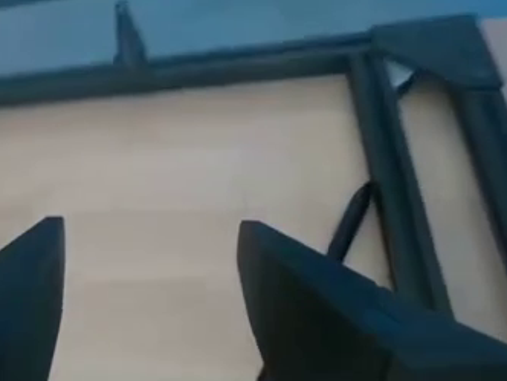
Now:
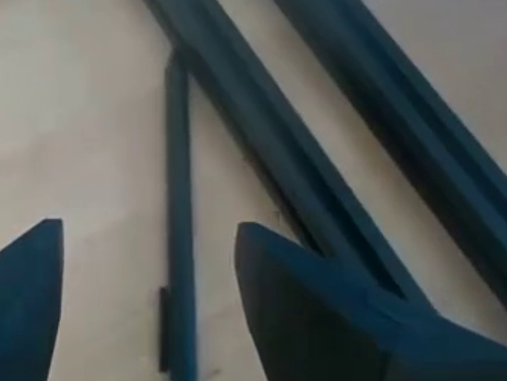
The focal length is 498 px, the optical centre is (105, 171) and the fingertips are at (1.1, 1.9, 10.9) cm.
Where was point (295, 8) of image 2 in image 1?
[485, 181]
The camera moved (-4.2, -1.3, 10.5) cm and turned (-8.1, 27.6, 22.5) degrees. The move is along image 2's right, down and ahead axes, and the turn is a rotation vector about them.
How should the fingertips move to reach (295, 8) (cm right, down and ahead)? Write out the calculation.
Same point in image 1: (485, 181)
Lens distortion: small
Without the rotation = (485, 181) rotated by (8.1, -27.6, -22.5) degrees = (167, 36)
Shift in x = 167 − 295 = -128 px
Pixels from centre = 167 − 105 = 62 px
Depth = (focal length × move right − pixels from centre × move ahead) / shift = (498 × (-4.2) − 62 × 10.5) / (-128) = (-2091.6 − 651) / (-128) = -2742.6 / (-128) = 21.4 cm
Right of the camera = (x − centre x) × depth / focal length = (295 − 105) × 21.4 / 498 = 8.2 cm
Down from the camera = (y − centre y) × depth / focal length = (8 − 171) × 21.4 / 498 = -7.0 cm
Offset = (right, down, depth) − fingertips = (8.2, -7.0, 21.4) − (1.1, 1.9, 10.9) = (7.1, -8.9, 10.5) cm
Between the fingers? no
